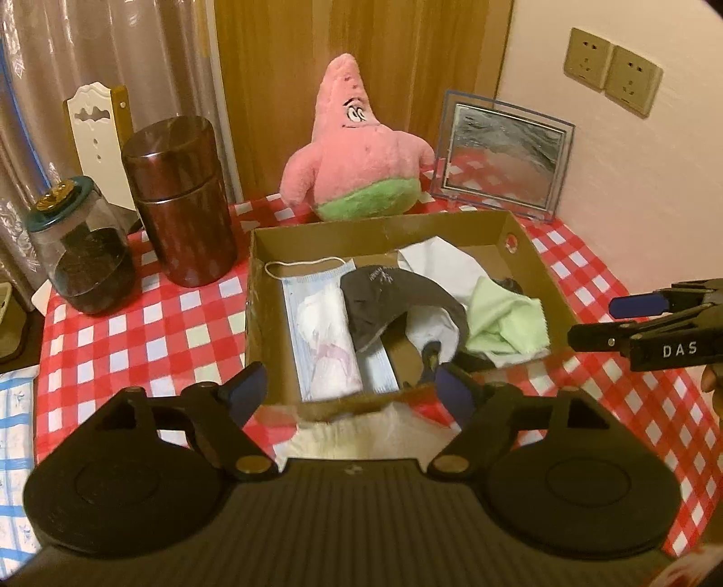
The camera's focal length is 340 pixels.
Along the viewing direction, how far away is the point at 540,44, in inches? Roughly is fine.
About 16 inches.
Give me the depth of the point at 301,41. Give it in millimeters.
About 364 millimeters.
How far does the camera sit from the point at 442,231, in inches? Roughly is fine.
About 17 inches.
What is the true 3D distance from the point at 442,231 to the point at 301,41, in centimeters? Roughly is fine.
About 32 centimeters.
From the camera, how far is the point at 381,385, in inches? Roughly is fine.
About 12 inches.
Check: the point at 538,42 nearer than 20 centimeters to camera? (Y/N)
N.
